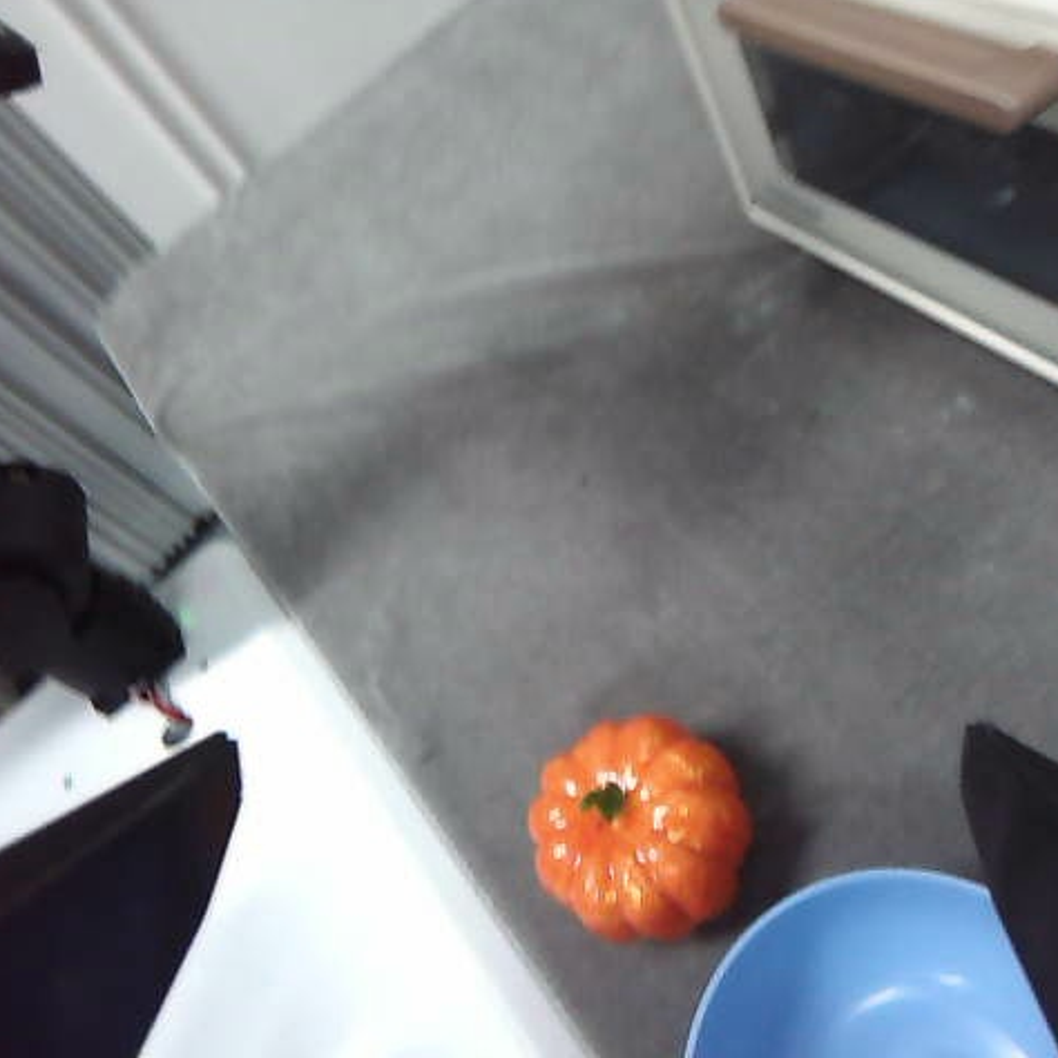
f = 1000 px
What width must the gripper clear to close on the pumpkin (mm)? Roughly is fine.
Answer:
Approx. 84 mm.
What's the range from the camera to the bowl (mm)? Roughly is fine.
Answer:
Approx. 338 mm.
How far from the bowl at (873, 969) is the pumpkin at (639, 824) (mm)? Roughly is fine.
Answer:
Approx. 90 mm.
